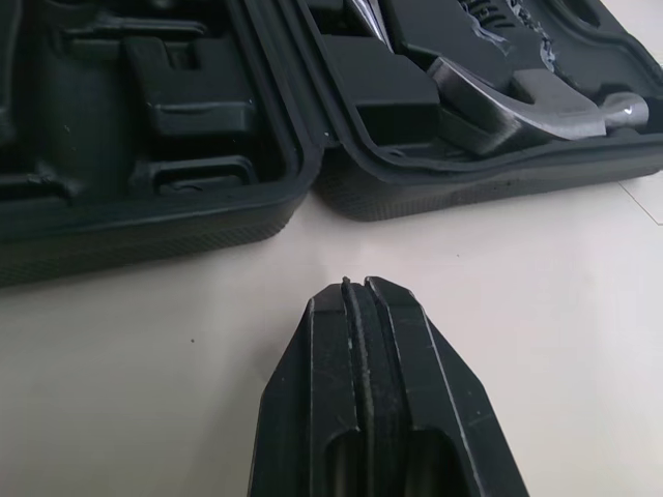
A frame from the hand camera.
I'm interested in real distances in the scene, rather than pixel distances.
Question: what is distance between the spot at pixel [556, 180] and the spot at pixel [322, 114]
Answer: 3.7 in.

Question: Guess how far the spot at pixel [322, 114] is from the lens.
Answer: 4.4 in.

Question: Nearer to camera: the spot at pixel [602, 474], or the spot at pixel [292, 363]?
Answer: The spot at pixel [292, 363].

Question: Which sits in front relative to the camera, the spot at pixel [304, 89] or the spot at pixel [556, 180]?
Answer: The spot at pixel [304, 89].

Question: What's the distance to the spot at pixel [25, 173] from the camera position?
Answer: 3.6 in.

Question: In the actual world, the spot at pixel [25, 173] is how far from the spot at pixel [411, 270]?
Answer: 4.1 in.

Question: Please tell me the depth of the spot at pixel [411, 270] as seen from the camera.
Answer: 5.0 in.

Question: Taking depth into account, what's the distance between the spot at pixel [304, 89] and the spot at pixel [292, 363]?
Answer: 3.2 in.

